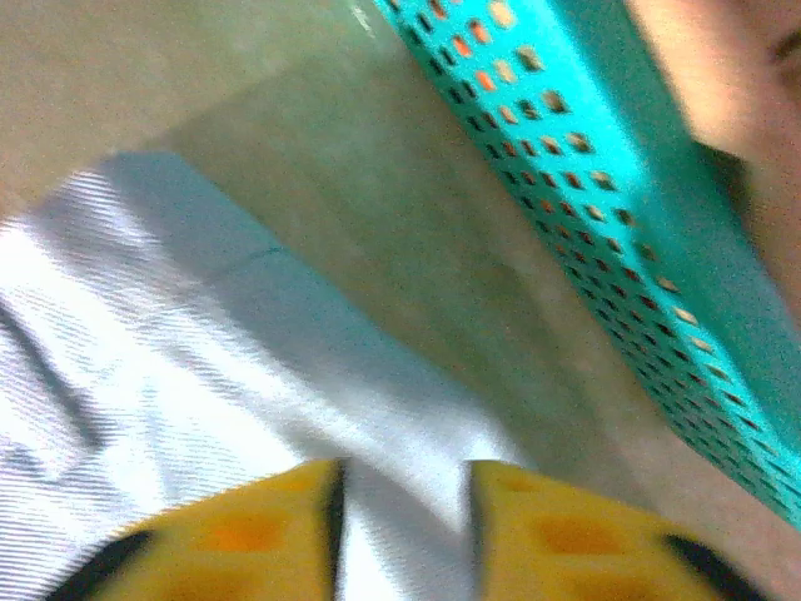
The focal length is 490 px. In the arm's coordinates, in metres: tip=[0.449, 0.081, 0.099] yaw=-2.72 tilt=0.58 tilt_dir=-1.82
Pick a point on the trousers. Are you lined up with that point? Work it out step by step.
Trousers: pixel (189, 377)
Spot straight below the gripper: (320, 373)
Error right in the image ≈ -0.041 m
Error up in the image ≈ 0.001 m
Image right, in the arm's axes = (cos(yaw), sin(yaw)) = (cos(-2.72), sin(-2.72)) = (-0.912, -0.409)
Image up, in the arm's axes = (-sin(yaw), cos(yaw)) = (0.409, -0.912)
Move = error right × image right + error up × image up = -0.041 × (-0.912, -0.409) + 0.001 × (0.409, -0.912) = (0.038, 0.016) m
Goal = tip + move = (0.449, 0.081) + (0.038, 0.016) = (0.487, 0.097) m
Length of the move = √(0.038² + 0.016²) = 0.041 m
Lined up (within 0.02 m)? 0.041 ≥ 0.02, so no
